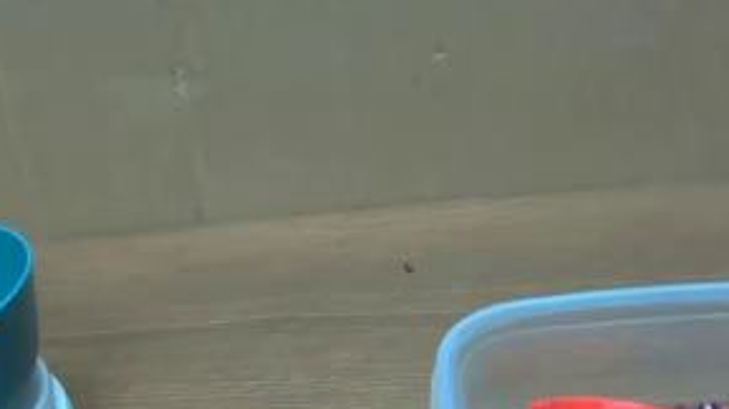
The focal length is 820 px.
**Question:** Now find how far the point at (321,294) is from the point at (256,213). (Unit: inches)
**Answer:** about 5.6 inches

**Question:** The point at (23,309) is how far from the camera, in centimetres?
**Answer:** about 34.8 centimetres

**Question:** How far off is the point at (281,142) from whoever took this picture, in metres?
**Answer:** about 0.621 metres

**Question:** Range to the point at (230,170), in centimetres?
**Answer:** about 63.0 centimetres

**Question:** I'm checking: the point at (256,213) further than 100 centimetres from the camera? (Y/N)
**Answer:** N

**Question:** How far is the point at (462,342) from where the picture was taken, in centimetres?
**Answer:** about 32.6 centimetres

